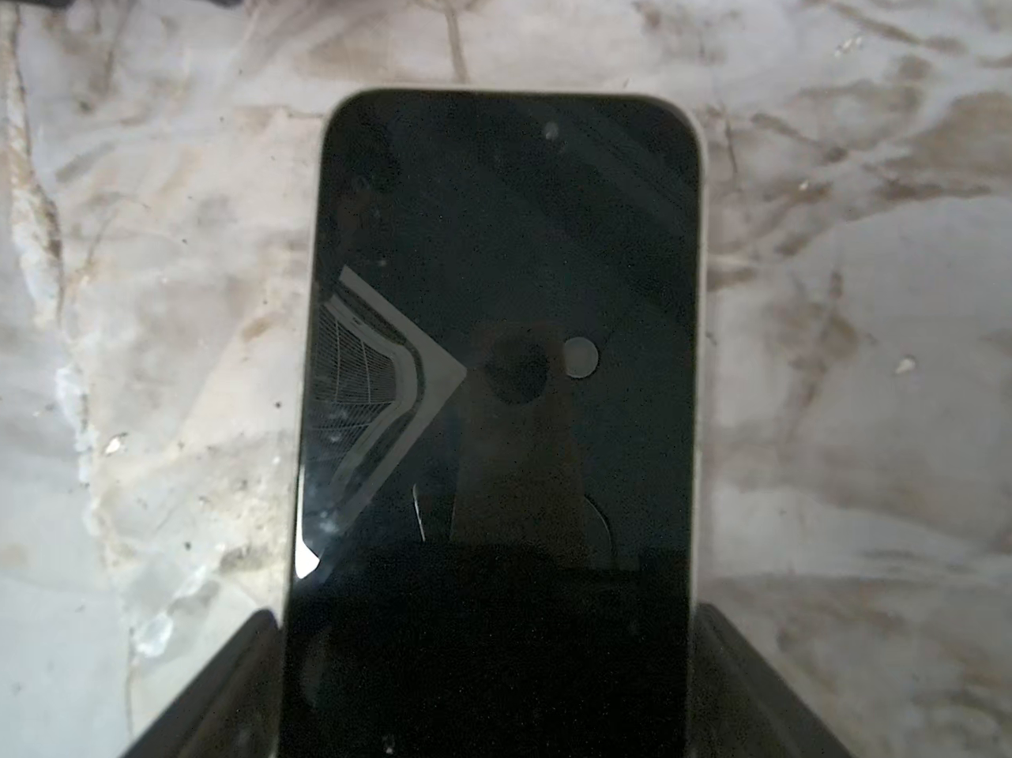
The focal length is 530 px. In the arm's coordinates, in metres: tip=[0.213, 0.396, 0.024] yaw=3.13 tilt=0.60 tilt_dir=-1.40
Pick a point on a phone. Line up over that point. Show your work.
Phone: at (487, 610)
Going straight down, the gripper lands at: (481, 630)
Error right in the image ~ 0.002 m
Error up in the image ~ 0.004 m
Image right, in the arm's axes = (cos(yaw), sin(yaw)) = (cos(3.13), sin(3.13)) = (-1.000, 0.012)
Image up, in the arm's axes = (-sin(yaw), cos(yaw)) = (-0.012, -1.000)
Move = error right * image right + error up * image up = 0.002 * (-1.000, 0.012) + 0.004 * (-0.012, -1.000) = (-0.002, -0.004) m
New position = tip + move = (0.213, 0.396) + (-0.002, -0.004) = (0.211, 0.392) m
Distance to move = sqrt((-0.002)**2 + (-0.004)**2) = 0.004 m
Lined up to begin with (within 0.02 m)? 0.004 < 0.02, so yes
